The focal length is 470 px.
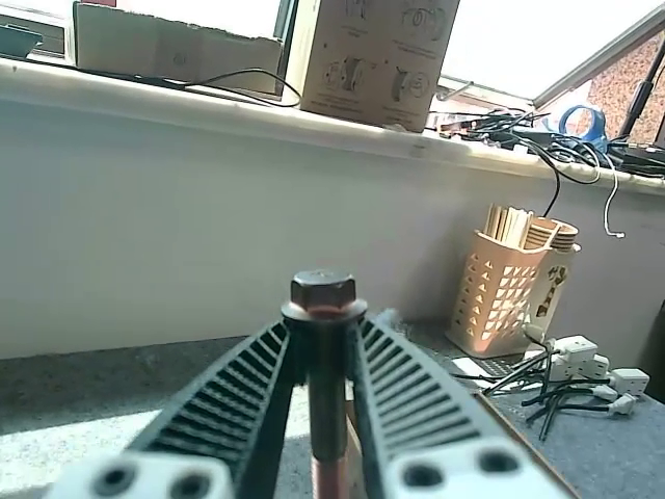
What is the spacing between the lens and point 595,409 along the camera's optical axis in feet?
1.83

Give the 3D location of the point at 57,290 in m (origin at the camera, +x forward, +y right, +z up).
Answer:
(0.446, -0.260, -0.039)

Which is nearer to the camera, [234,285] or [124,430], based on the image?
[124,430]

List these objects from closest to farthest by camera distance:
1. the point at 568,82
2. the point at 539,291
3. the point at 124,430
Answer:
the point at 124,430 → the point at 539,291 → the point at 568,82

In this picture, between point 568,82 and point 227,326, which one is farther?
point 568,82

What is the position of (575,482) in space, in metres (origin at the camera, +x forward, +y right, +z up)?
(0.429, 0.221, -0.213)

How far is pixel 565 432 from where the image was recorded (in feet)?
1.65

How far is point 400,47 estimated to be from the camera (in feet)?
1.90

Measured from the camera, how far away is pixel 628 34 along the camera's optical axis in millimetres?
1367

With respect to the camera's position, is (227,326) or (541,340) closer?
(227,326)

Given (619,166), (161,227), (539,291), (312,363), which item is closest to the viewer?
(312,363)

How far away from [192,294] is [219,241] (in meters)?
0.07

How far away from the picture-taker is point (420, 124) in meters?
0.64

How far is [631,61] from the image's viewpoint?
1.40 m

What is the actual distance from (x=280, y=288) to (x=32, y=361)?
26.0 centimetres

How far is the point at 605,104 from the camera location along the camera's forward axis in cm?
146.4

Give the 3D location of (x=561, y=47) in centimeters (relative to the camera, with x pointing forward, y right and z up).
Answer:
(141.8, 69.0, 60.8)

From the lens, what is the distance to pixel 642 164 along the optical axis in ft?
3.11

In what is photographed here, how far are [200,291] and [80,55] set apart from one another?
253 mm

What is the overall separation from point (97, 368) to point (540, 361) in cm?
52.3

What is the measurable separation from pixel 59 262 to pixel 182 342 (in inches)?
6.03

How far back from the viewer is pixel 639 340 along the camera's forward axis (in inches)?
44.11

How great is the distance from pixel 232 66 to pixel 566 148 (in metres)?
0.62
